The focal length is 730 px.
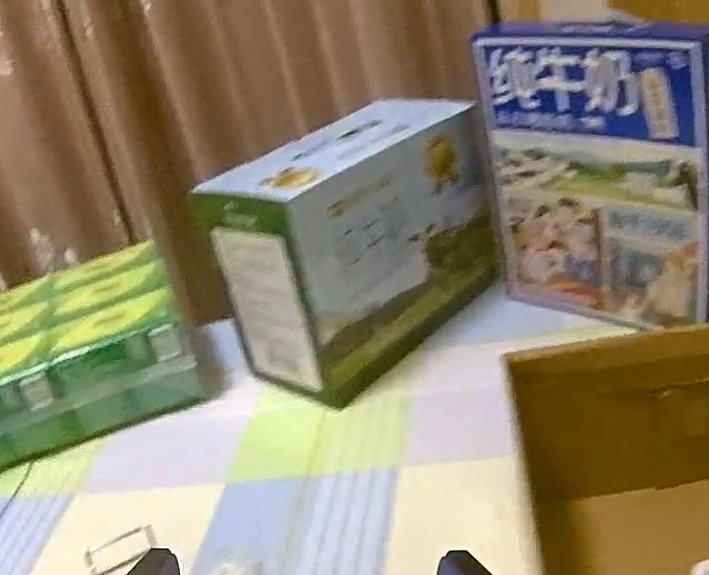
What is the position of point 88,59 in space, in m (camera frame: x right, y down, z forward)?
(-0.551, -0.499, 1.446)

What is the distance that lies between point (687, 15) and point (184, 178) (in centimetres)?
120.6

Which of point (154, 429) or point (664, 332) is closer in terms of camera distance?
point (664, 332)

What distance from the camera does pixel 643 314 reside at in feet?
2.173

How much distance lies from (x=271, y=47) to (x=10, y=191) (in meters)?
0.732

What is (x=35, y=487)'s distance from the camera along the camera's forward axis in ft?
2.074

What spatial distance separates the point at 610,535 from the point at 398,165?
1.202 feet

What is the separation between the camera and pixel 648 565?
42.7 cm

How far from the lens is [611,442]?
0.469 m

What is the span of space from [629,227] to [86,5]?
1.222 m

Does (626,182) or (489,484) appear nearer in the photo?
(489,484)

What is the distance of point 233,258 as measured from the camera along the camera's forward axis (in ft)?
2.133

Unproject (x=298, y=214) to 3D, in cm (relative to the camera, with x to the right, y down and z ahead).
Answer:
(-4.4, -5.8, 58.1)

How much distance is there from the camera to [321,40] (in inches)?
59.13

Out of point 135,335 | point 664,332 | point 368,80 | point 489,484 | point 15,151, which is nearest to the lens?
point 664,332

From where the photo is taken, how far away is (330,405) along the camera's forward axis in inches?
25.83

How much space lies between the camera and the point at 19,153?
1616 mm

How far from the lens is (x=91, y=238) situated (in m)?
1.731

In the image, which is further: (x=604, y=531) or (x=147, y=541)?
(x=147, y=541)

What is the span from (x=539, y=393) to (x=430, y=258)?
283mm

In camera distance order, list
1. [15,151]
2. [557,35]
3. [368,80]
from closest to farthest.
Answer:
1. [557,35]
2. [368,80]
3. [15,151]

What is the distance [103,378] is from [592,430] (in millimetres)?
440

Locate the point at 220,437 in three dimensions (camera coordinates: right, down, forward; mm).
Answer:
(-121, 135, 651)
